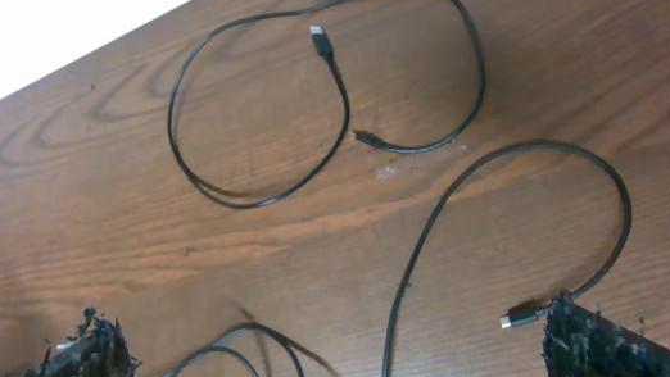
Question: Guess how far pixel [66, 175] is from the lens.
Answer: Looks like 20.9 inches.

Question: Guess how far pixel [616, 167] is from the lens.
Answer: Looks like 12.8 inches.

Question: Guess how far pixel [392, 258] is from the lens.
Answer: Looks like 14.4 inches.

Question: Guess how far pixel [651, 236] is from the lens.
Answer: Looks like 12.0 inches.

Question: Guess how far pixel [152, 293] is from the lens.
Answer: Looks like 17.3 inches.

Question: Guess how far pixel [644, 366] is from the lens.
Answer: Looks like 2.5 inches.

